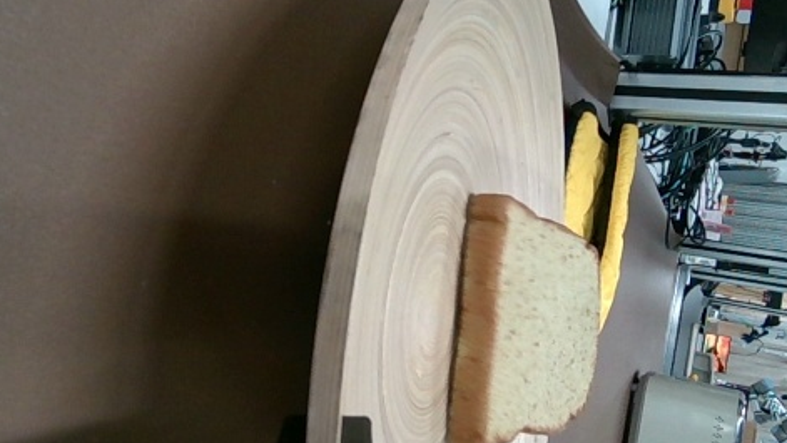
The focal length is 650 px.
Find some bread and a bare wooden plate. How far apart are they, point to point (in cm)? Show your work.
Bread: pixel (527, 328), depth: about 31.7 cm
Bare wooden plate: pixel (460, 119), depth: about 26.8 cm
Difference across the image: about 10.3 cm
Depth difference = 31.7 - 26.8 = 4.9 cm
Straight-line distance = sqrt(difference across the image^2 + depth difference^2) = sqrt(10.3^2 + 4.9^2) = 11.4 cm
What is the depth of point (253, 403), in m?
0.205
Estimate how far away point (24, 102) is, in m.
0.128
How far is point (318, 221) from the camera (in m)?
0.224
